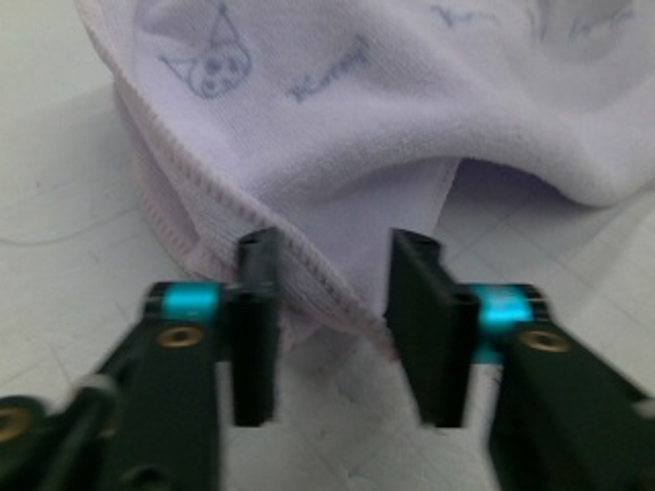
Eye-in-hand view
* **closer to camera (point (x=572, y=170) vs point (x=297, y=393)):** point (x=297, y=393)
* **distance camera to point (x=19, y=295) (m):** 0.121
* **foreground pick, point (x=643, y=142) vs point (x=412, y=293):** point (x=412, y=293)
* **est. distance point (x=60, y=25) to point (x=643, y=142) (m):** 0.259
